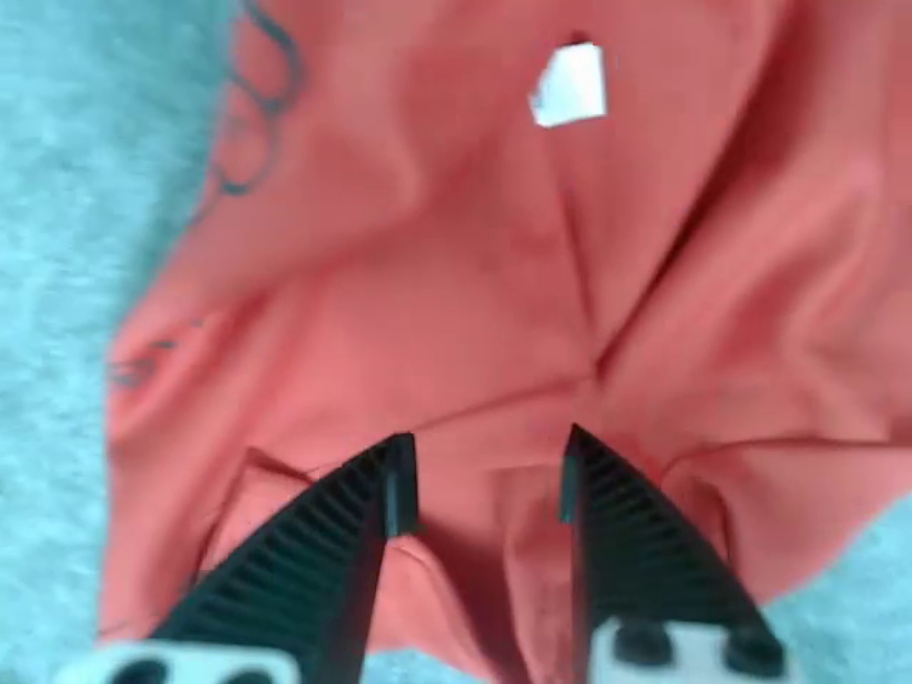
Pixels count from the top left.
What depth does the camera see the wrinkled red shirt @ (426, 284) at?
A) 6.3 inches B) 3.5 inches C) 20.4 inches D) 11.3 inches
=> A)
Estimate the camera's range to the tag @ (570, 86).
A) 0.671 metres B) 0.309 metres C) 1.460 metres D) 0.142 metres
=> D)
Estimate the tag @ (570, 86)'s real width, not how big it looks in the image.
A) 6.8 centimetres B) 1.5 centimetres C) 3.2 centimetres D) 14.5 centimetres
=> B)
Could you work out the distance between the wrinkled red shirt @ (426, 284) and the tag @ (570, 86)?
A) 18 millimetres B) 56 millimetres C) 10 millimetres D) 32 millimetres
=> B)
